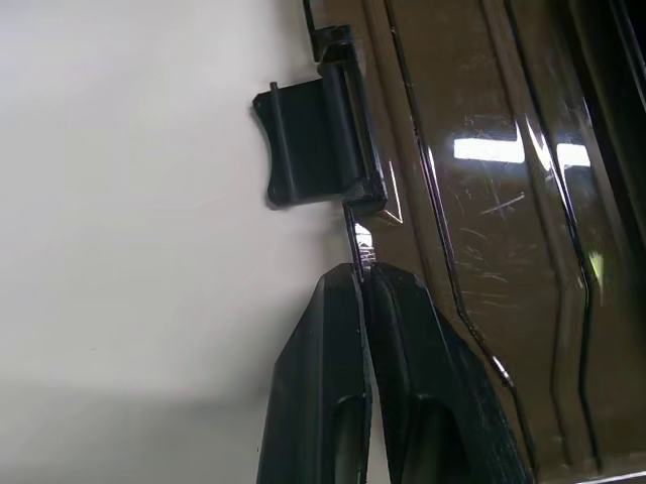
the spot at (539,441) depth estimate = 9cm
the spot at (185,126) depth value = 11cm
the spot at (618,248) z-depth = 10cm
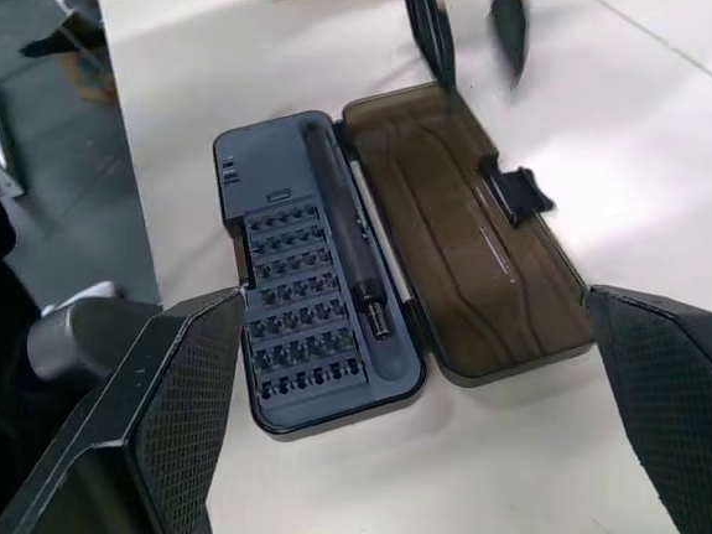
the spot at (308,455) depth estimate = 21cm
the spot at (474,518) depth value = 20cm
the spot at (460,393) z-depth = 23cm
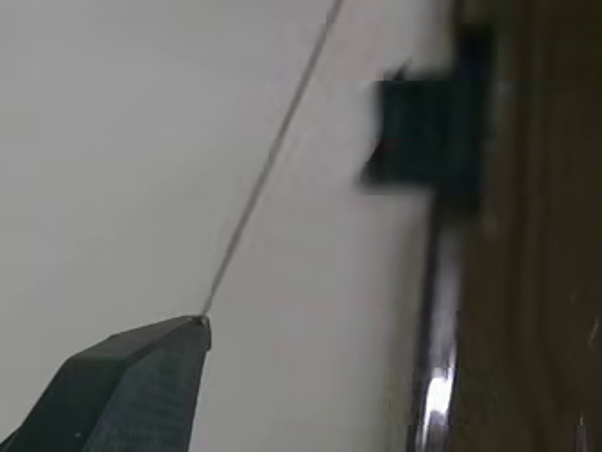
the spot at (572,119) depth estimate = 17cm
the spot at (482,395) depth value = 15cm
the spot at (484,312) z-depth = 16cm
